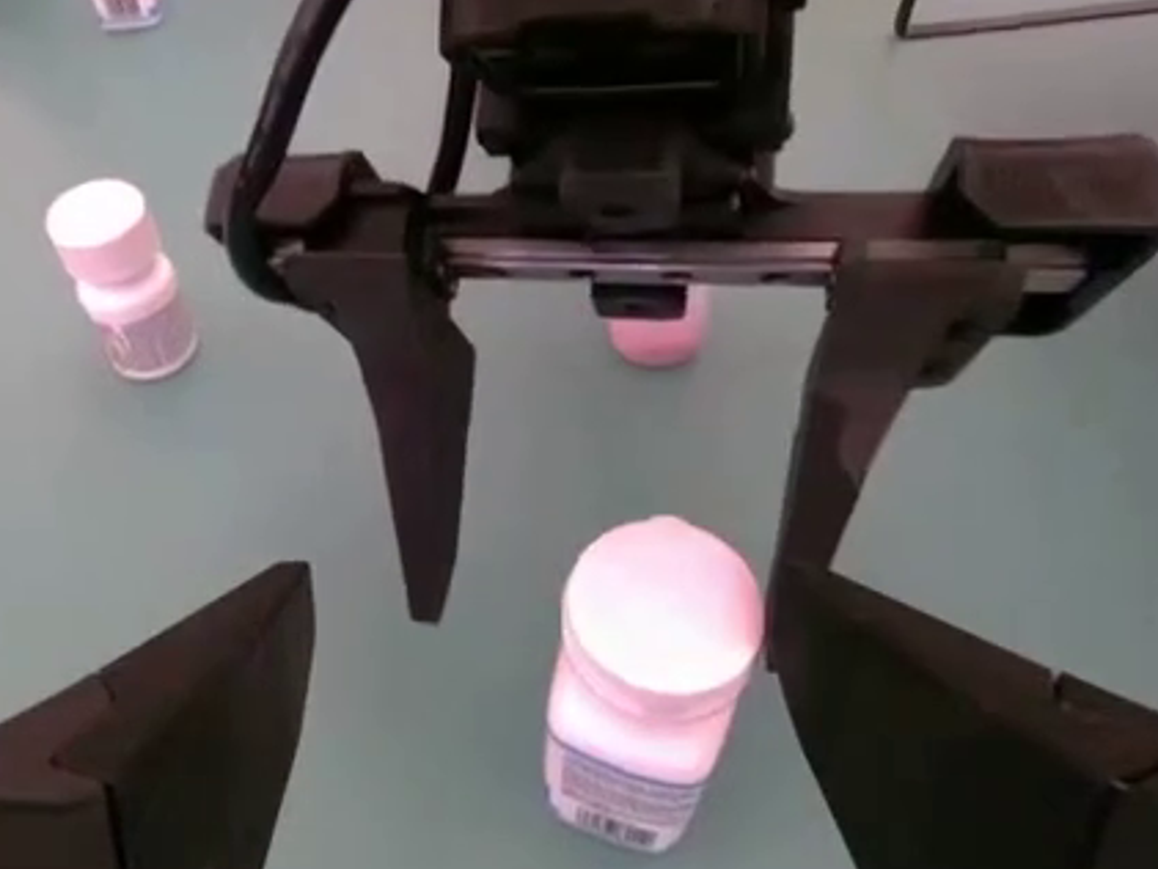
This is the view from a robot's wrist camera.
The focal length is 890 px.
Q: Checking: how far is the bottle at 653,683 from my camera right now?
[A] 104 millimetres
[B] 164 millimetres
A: B
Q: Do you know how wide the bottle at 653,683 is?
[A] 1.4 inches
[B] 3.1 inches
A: A
